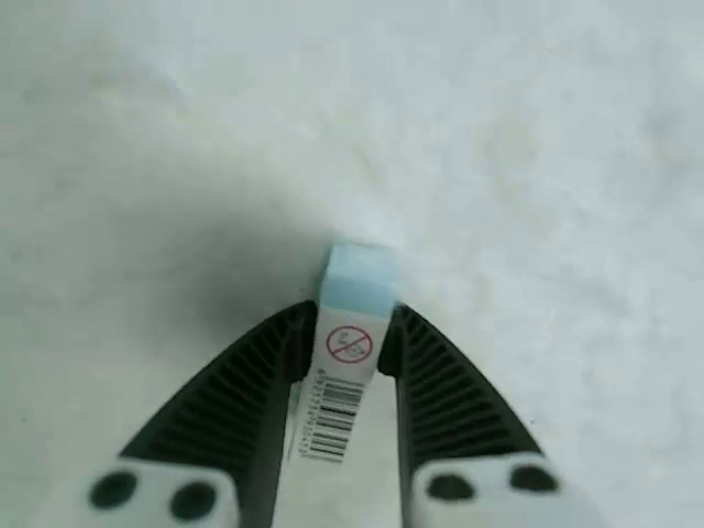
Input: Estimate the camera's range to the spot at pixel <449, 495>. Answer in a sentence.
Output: The camera sees the spot at pixel <449, 495> at a depth of 3.0 inches.
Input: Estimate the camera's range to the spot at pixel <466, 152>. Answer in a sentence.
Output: The camera sees the spot at pixel <466, 152> at a depth of 4.8 inches.
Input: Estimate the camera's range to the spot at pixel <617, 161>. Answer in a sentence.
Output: The camera sees the spot at pixel <617, 161> at a depth of 4.8 inches.
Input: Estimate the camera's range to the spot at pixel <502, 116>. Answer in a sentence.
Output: The camera sees the spot at pixel <502, 116> at a depth of 4.7 inches.
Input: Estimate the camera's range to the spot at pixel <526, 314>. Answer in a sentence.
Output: The camera sees the spot at pixel <526, 314> at a depth of 5.6 inches.
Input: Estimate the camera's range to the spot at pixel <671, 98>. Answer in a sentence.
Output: The camera sees the spot at pixel <671, 98> at a depth of 4.6 inches.
